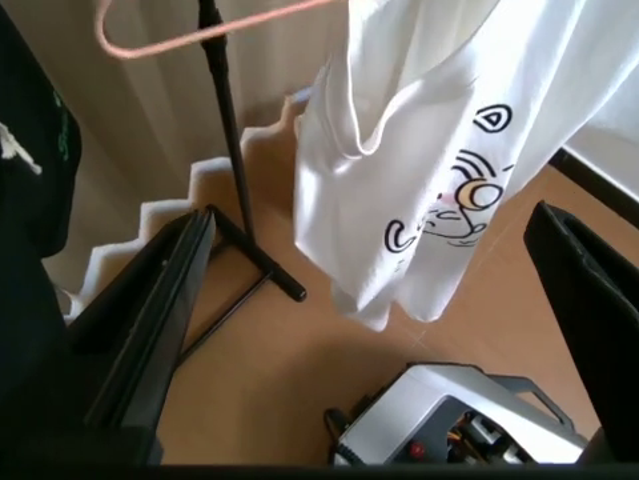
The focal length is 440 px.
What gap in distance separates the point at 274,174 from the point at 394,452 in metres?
0.87

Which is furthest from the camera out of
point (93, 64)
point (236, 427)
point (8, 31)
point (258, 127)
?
point (258, 127)

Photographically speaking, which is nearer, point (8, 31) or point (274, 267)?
point (8, 31)

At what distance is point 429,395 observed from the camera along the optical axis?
93.0cm

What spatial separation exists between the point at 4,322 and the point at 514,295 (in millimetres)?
1230

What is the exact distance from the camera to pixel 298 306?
1224 mm

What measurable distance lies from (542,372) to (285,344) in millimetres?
721

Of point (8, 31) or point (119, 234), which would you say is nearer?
point (8, 31)

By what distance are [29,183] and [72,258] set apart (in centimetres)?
66.2

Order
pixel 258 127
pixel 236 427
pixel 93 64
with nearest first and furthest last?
pixel 93 64
pixel 236 427
pixel 258 127

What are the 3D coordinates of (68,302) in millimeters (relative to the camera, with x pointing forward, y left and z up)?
(1131, 645, -159)

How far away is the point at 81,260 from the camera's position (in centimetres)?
111.2

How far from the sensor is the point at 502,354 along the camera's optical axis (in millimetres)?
1202

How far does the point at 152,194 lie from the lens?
45.01 inches

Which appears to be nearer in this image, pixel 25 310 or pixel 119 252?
pixel 25 310

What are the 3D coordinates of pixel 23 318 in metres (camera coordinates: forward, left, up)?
(0.480, 0.323, -0.085)

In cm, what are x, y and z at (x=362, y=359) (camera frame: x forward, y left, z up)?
(116.9, -11.7, -32.3)

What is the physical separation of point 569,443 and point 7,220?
3.364 feet

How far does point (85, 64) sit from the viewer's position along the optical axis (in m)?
0.72

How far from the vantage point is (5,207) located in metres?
0.44

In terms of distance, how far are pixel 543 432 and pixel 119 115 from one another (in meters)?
1.08

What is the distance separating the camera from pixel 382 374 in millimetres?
1155

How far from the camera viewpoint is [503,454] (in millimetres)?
918
